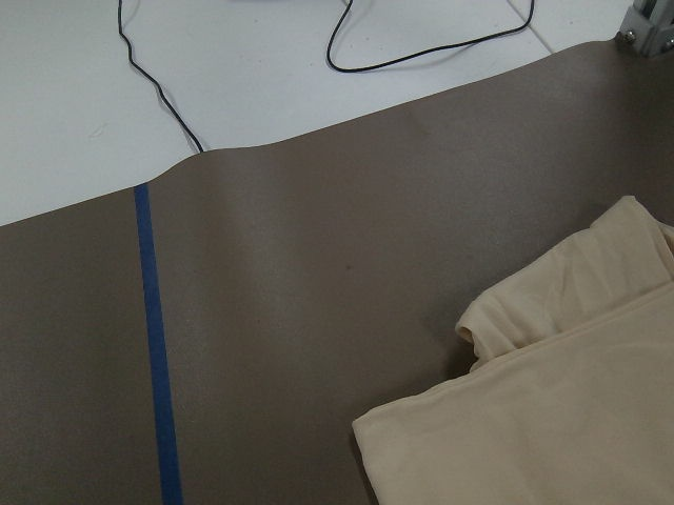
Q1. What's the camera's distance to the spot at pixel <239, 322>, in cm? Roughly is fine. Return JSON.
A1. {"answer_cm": 28}

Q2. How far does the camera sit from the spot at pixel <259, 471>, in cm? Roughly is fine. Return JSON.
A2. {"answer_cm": 24}

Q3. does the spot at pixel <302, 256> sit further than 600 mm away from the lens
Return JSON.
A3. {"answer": false}

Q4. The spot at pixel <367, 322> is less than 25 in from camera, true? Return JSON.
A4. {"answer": true}

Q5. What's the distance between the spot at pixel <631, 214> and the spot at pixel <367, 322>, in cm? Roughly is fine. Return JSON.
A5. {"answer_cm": 16}

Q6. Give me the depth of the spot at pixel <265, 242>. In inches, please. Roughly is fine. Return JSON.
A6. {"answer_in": 12}

